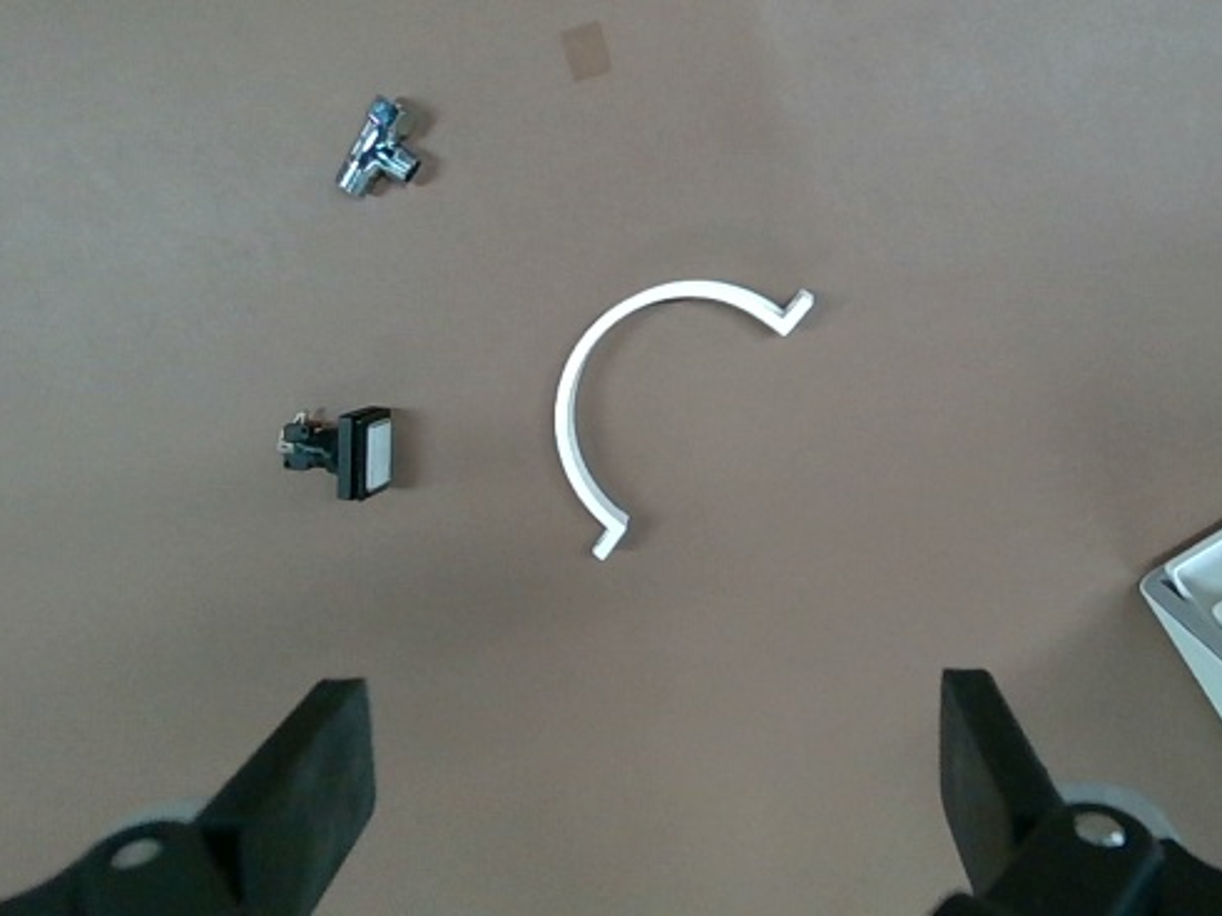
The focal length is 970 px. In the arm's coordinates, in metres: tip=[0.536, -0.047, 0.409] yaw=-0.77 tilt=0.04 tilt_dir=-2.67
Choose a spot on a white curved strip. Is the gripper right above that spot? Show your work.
White curved strip: at (683, 292)
Where the gripper would land: (714, 346)
Offset right in the picture ≈ -0.017 m
Offset up in the picture ≈ 0.034 m
Picture right, in the arm's axes = (cos(yaw), sin(yaw)) = (cos(-0.77), sin(-0.77)) = (0.718, -0.696)
Picture up, in the arm's axes = (-sin(yaw), cos(yaw)) = (0.696, 0.718)
Move = offset right · picture right + offset up · picture up = -0.017 · (0.718, -0.696) + 0.034 · (0.696, 0.718) = (0.011, 0.036) m
Goal = tip + move = (0.536, -0.047) + (0.011, 0.036) = (0.547, -0.011) m
Distance to move = √(0.011² + 0.036²) = 0.038 m
Lined up (within 0.02 m)? 0.038 ≥ 0.02, so no
